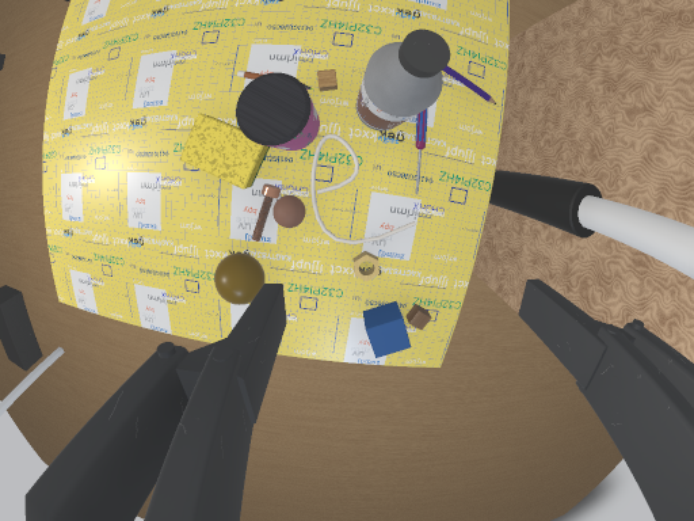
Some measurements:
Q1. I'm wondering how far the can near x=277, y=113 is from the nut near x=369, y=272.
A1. 23.6 centimetres.

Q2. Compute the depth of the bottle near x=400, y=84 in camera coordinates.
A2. 17.4 centimetres.

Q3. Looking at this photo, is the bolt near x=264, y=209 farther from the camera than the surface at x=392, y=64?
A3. Yes.

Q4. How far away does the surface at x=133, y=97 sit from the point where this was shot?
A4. 30.0 centimetres.

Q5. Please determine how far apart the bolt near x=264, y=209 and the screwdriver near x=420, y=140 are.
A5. 20.9 centimetres.

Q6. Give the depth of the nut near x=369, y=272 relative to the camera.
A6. 38.9 centimetres.

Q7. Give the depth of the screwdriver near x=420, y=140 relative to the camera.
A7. 32.9 centimetres.

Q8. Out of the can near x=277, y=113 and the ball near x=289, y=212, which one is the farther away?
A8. The ball.

